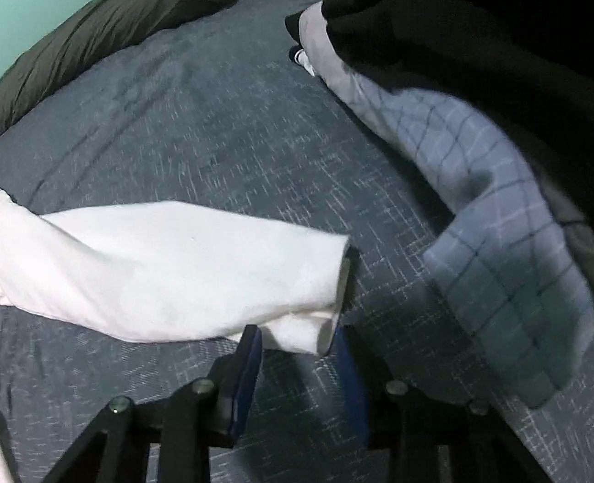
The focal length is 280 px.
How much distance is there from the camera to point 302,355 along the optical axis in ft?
0.421

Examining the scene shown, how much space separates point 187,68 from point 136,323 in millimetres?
373

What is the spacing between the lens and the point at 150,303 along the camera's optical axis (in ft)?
0.456

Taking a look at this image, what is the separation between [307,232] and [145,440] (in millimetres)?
120

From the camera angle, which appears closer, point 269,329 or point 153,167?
point 269,329

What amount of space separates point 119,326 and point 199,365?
5.5cm

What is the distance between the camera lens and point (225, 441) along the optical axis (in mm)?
58

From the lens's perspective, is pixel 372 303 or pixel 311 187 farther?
pixel 311 187

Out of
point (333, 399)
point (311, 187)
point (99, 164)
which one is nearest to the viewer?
point (333, 399)

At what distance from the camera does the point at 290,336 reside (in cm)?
12.7

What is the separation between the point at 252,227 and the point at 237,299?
4.0 centimetres

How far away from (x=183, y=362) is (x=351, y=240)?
115 mm

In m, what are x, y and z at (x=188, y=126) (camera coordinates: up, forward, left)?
(0.113, 0.243, 0.104)

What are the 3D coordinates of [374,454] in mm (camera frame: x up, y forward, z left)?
(-99, 100, -36)

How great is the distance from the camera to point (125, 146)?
0.242 metres

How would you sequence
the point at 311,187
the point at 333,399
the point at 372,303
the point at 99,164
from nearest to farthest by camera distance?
the point at 333,399 < the point at 372,303 < the point at 311,187 < the point at 99,164

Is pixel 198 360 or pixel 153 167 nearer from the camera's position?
pixel 198 360

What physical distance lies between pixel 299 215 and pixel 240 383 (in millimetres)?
112

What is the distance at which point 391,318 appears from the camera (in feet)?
0.438

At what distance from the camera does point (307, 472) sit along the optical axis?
9.7 centimetres

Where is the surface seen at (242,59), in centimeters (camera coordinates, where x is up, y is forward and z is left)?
(25.4, 32.7, 7.6)

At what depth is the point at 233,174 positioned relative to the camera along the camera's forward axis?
19.6 cm

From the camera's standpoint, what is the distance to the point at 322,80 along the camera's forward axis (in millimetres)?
267
